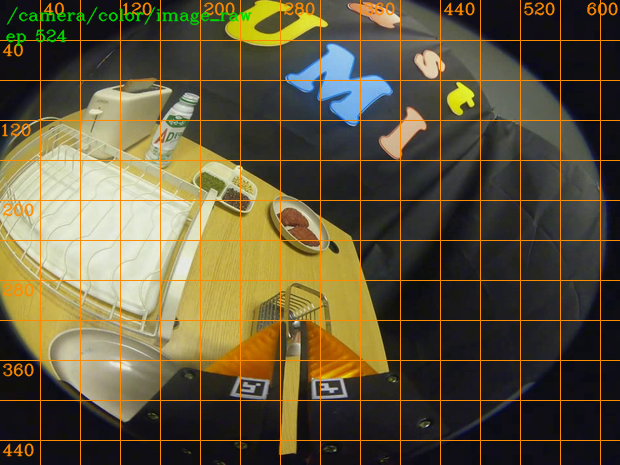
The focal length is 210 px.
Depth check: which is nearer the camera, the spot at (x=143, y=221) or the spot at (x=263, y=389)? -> the spot at (x=263, y=389)
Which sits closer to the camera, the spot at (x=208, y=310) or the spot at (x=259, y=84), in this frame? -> the spot at (x=208, y=310)
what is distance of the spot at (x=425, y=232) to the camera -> around 98.4 cm
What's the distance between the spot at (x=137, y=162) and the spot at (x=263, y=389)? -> around 37.7 cm
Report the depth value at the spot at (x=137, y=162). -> around 23.9 cm
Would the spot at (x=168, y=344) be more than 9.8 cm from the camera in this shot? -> yes
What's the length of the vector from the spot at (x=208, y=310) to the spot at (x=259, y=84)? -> around 76.4 cm
